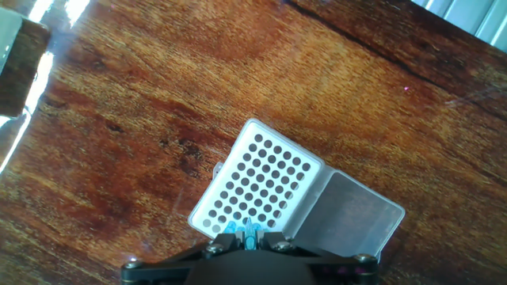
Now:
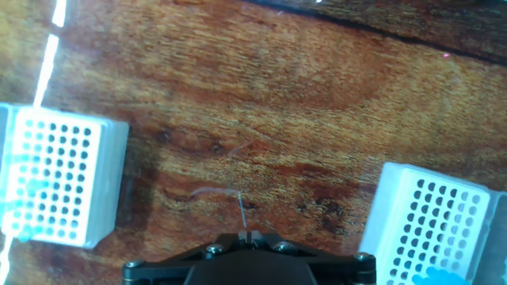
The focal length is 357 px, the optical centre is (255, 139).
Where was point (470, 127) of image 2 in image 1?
[340, 110]
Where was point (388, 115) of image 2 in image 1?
[267, 79]
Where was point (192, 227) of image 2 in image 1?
[57, 133]
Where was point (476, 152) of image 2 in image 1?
[340, 135]
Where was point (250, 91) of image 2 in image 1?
[144, 19]
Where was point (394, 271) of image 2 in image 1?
[214, 212]
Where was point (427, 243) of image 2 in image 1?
[250, 195]
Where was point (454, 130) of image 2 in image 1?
[324, 108]
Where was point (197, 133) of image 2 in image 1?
[83, 45]
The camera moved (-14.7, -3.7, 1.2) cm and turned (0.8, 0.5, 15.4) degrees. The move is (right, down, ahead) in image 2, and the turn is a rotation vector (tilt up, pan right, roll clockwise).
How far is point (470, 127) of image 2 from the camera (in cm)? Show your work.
Match in image 1: (340, 110)
Lens distortion: small
Corrected for the turn = (340, 110) rotated by (-0.8, -0.5, -15.4) degrees = (327, 94)
Shift in x = 327 - 470 = -143 px
Pixels from centre = 327 - 255 = 72 px
Depth = (focal length * move right - pixels from centre * move ahead) / shift = (357 * (-14.7) - 72 * 1.2) / (-143) = (-5247.9 - 86.4) / (-143) = -5334.3 / (-143) = 37.3 cm
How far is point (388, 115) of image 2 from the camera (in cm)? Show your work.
Match in image 1: (267, 79)
Lens distortion: small
Corrected for the turn = (267, 79) rotated by (-0.8, -0.5, -15.4) degrees = (248, 83)
Shift in x = 248 - 388 = -140 px
Pixels from centre = 248 - 255 = -7 px
Depth = (focal length * move right - pixels from centre * move ahead) / shift = (357 * (-14.7) - (-7) * 1.2) / (-140) = (-5247.9 - (-8.4)) / (-140) = -5239.5 / (-140) = 37.4 cm
